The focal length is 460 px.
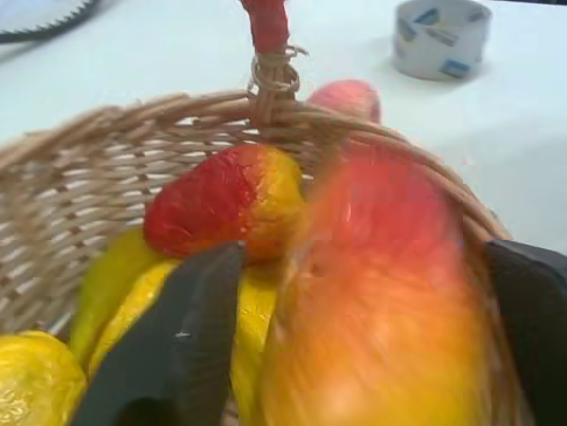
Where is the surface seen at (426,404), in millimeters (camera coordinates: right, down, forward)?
(23, 31, 72)

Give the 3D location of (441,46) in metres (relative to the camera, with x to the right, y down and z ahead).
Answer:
(0.144, -0.153, 0.416)

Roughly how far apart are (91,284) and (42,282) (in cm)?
2.0

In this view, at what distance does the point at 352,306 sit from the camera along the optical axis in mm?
86

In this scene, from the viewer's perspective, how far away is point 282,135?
0.665 ft

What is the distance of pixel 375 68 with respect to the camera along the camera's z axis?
470 mm

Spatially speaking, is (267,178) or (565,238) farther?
(565,238)

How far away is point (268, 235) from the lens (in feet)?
0.596

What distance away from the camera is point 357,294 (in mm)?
87

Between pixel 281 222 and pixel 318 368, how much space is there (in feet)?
0.347

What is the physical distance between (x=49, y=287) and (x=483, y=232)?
18.0 centimetres

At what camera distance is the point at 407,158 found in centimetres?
16.8

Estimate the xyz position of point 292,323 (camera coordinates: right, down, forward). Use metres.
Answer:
(0.002, 0.021, 0.087)

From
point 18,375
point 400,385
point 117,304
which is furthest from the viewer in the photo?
point 117,304

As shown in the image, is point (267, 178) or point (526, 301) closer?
point (526, 301)

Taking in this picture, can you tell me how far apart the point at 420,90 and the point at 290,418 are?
404 millimetres

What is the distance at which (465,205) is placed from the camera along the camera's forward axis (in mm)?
130

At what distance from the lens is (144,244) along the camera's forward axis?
0.216 m

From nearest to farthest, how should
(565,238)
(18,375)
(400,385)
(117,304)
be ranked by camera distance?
1. (400,385)
2. (18,375)
3. (117,304)
4. (565,238)

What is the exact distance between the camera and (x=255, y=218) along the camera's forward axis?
0.181 metres

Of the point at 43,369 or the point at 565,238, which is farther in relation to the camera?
the point at 565,238

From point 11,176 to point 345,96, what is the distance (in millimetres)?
213

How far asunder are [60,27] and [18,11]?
4.7cm
